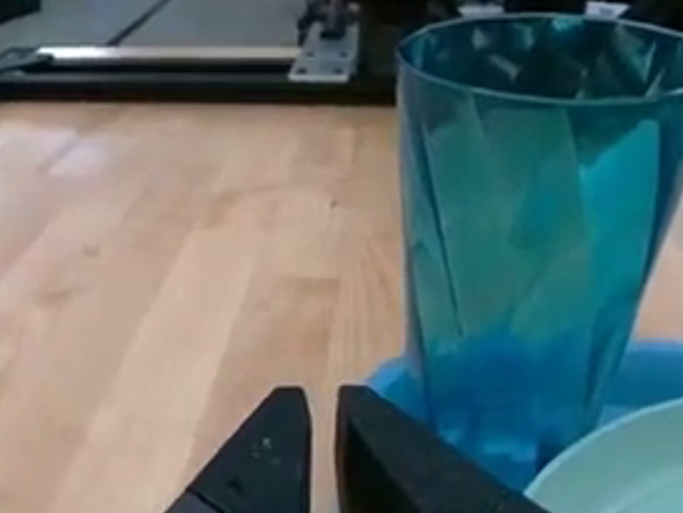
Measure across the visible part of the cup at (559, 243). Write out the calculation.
Actual span ≈ 7.7 cm
Edges: (401, 184), (647, 276)
Apparent span = sqrt((647 - 401)^2 + (276 - 184)^2) = 263 px
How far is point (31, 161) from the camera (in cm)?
61.7
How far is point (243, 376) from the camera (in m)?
0.373
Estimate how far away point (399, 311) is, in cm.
41.3
